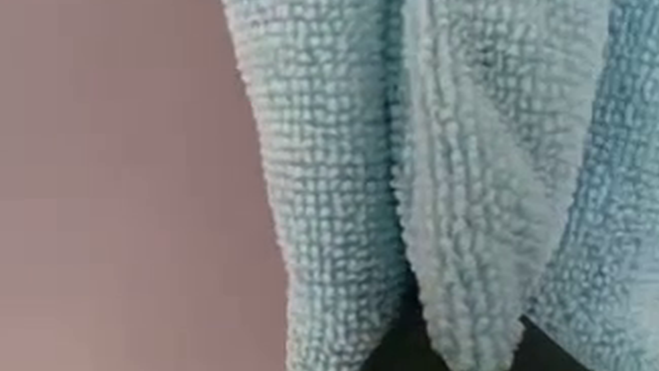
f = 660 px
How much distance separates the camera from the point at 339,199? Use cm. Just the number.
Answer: 10.2
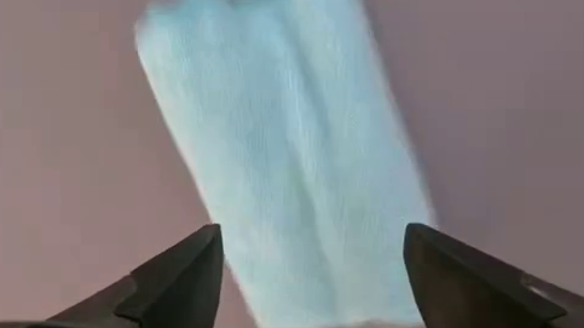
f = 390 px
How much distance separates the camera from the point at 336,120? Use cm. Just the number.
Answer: 19.6
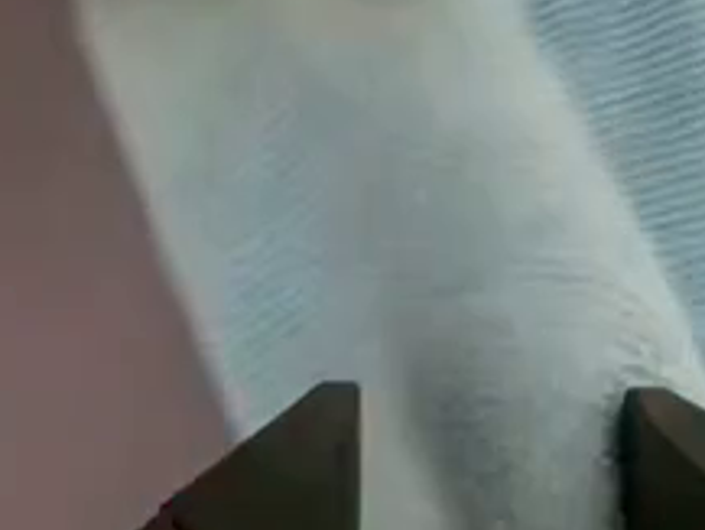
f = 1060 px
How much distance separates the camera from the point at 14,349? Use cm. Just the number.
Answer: 16.9
